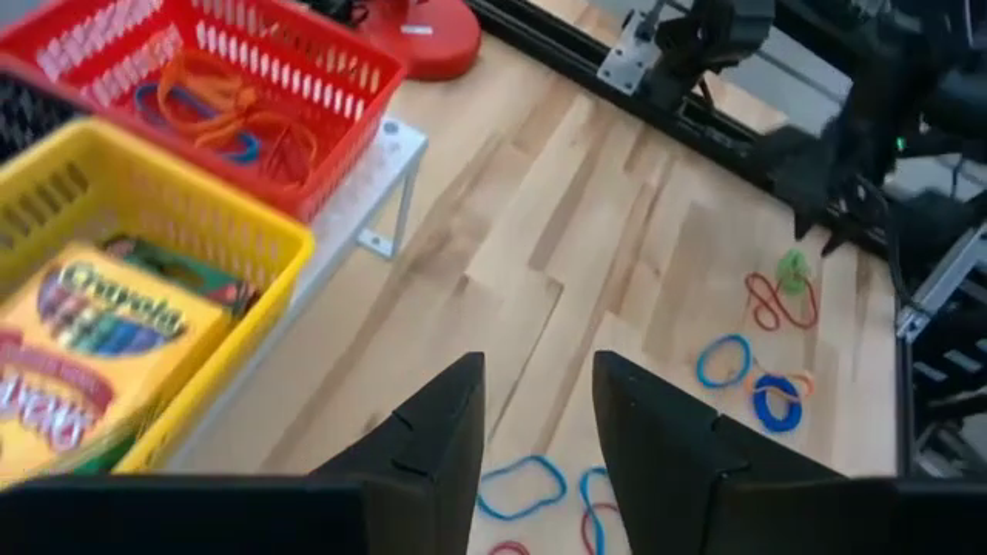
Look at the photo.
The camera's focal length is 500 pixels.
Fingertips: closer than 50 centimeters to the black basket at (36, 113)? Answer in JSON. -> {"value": true}
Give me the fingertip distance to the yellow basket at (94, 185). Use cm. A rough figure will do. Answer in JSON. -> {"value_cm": 23}
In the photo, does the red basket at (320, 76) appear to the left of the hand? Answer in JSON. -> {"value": true}
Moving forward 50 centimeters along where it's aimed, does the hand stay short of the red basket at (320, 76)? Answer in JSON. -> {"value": false}
